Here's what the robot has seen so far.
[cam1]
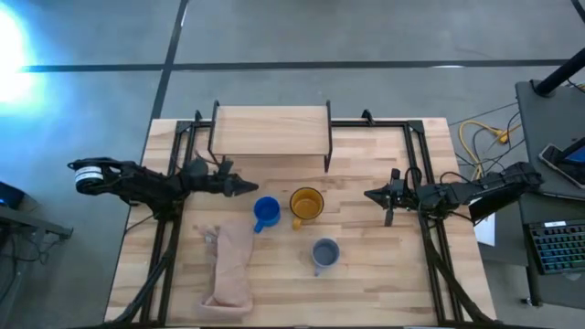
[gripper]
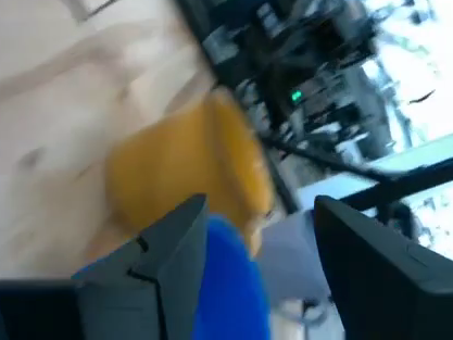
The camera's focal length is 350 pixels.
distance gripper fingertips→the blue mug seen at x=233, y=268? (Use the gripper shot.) around 20.2 centimeters
